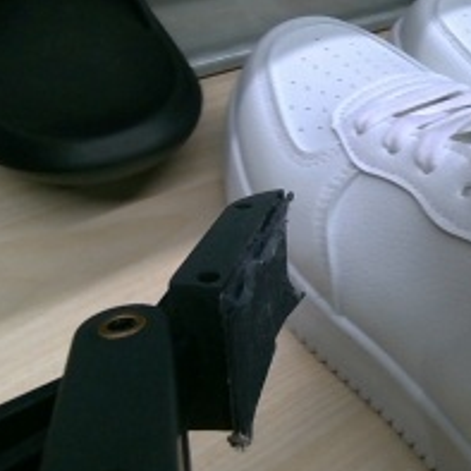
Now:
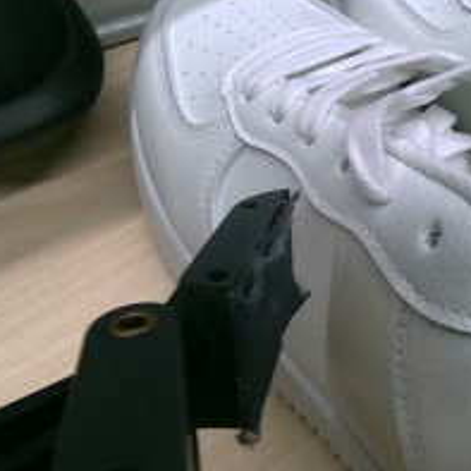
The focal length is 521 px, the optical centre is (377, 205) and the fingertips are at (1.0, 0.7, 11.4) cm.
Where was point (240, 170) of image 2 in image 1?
[354, 194]
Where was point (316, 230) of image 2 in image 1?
[435, 244]
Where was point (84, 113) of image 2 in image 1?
[187, 138]
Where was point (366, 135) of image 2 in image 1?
out of view
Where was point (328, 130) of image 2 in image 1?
[445, 161]
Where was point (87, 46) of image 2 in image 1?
[188, 79]
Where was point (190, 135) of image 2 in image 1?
[301, 162]
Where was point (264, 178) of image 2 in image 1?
[379, 200]
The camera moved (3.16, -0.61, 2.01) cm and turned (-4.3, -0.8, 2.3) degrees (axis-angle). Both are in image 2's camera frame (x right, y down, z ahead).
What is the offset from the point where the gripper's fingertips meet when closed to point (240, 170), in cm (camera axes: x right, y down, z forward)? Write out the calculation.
Same point in image 1: (354, 194)
Lens distortion: small
Without the rotation = (354, 194) rotated by (4.3, 0.8, -2.3) degrees = (360, 156)
Parallax in x = 360 - 240 = 120 px
Pixels from centre = 360 - 377 = -17 px
Depth = (focal length * move right - pixels from centre * move ahead) / parallax = (521 * 3.16 - (-17) * 2.01) / 120 = (1646.36 - (-34.17)) / 120 = 1680.53 / 120 = 14.0 cm
Right of the camera = (x - centre x) * depth / focal length = (240 - 377) * 14.0 / 521 = -3.7 cm
Down from the camera = (y - centre y) * depth / focal length = (170 - 205) * 14.0 / 521 = -0.9 cm
Offset = (right, down, depth) - fingertips = (-3.7, -0.9, 14.0) - (1.0, 0.7, 11.4) = (-4.7, -1.6, 2.6) cm
Between the fingers? no
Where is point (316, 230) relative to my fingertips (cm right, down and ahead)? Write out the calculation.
Same point in image 1: (435, 244)
Lens distortion: small
Without the rotation = (435, 244) rotated by (4.3, 0.8, -2.3) degrees = (443, 202)
Parallax in x = 443 - 316 = 127 px
Pixels from centre = 443 - 377 = 66 px
Depth = (focal length * move right - pixels from centre * move ahead) / parallax = (521 * 3.16 - 66 * 2.01) / 127 = (1646.36 - 132.66) / 127 = 1513.7 / 127 = 11.9 cm
Right of the camera = (x - centre x) * depth / focal length = (316 - 377) * 11.9 / 521 = -1.4 cm
Down from the camera = (y - centre y) * depth / focal length = (230 - 205) * 11.9 / 521 = 0.6 cm
Offset = (right, down, depth) - fingertips = (-1.4, 0.6, 11.9) - (1.0, 0.7, 11.4) = (-2.4, -0.1, 0.5) cm
Between the fingers? maybe
